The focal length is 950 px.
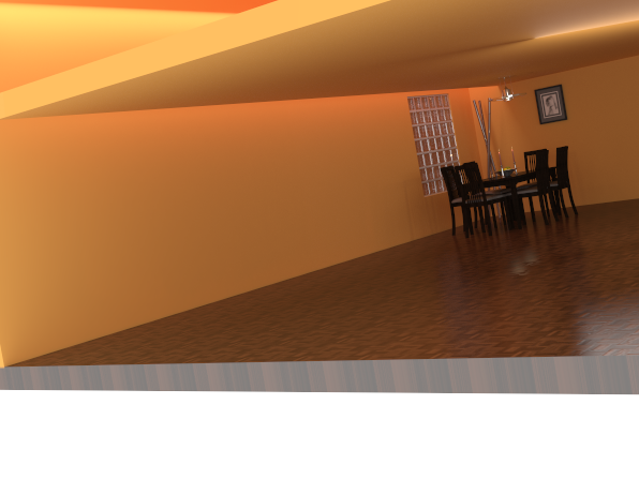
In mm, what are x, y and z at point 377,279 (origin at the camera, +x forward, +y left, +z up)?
(8189, -494, -337)

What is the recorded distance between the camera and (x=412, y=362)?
471cm

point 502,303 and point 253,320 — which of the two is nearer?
point 502,303

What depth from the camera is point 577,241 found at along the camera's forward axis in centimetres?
849

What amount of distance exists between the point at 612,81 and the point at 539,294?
264 inches

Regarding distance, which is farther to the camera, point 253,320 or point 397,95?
point 397,95

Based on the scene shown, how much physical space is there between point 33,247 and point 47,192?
0.45 meters

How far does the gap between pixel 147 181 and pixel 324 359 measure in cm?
348

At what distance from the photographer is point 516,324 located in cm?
517

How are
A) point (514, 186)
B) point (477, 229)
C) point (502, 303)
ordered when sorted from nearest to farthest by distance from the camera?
point (502, 303) < point (514, 186) < point (477, 229)

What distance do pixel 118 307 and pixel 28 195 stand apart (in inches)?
47.5

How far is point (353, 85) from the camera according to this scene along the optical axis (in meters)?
8.66

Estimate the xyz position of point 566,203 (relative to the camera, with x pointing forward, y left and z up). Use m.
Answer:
(12.49, -3.16, 0.47)

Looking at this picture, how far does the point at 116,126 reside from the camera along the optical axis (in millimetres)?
7765

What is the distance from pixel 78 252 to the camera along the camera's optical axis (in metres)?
7.32

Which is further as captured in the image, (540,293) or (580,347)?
(540,293)

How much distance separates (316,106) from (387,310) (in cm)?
420

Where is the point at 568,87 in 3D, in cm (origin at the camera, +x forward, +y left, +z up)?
(1223, -314, 193)

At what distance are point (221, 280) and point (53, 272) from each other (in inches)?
74.7

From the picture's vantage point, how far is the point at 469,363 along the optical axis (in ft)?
14.9

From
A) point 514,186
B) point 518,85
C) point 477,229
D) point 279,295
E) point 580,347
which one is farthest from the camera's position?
point 518,85

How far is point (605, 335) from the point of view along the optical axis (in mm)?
4537

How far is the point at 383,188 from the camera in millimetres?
11015
